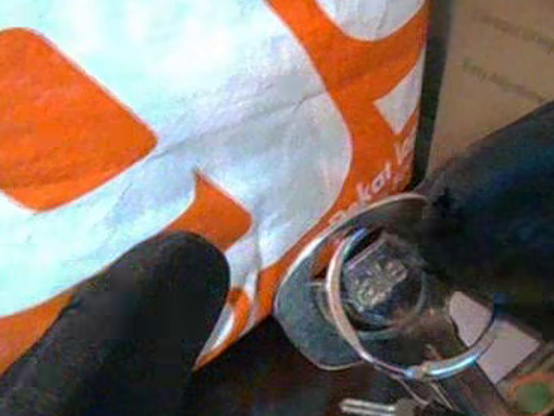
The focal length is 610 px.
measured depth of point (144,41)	22 centimetres.
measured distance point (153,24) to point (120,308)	16 centimetres.
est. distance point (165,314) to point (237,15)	18 centimetres.
